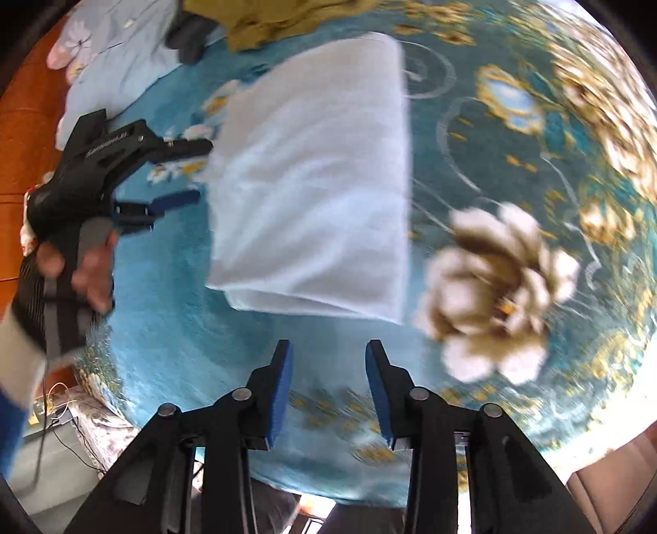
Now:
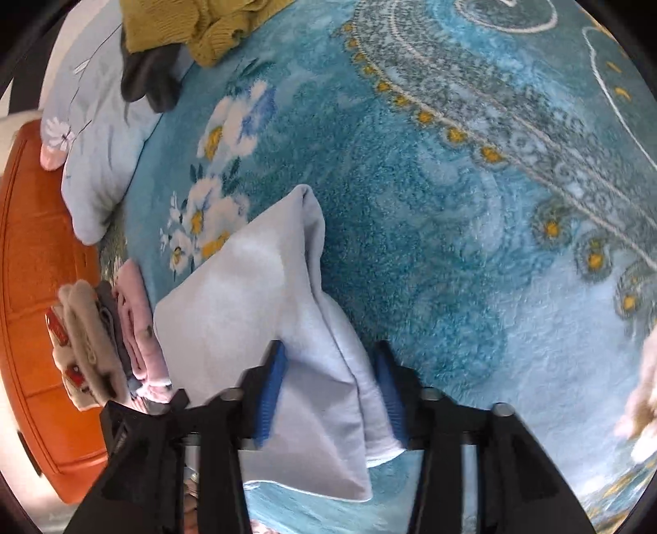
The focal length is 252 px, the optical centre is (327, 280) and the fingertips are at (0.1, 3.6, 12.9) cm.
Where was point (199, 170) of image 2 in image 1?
[199, 118]
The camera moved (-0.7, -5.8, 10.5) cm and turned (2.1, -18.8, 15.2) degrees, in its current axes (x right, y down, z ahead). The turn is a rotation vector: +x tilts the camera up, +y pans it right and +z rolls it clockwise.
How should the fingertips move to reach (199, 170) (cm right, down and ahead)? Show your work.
In image 1: (199, 118)
Lens distortion: too large to triangulate
Depth ≈ 19.2 cm
Right of the camera ≈ -11.7 cm
Down from the camera ≈ -10.1 cm
Offset = (right, down, depth) − fingertips = (-11.7, -10.1, 19.2) − (0.1, 3.6, 12.9) = (-11.8, -13.7, 6.3) cm
Between the fingers? no
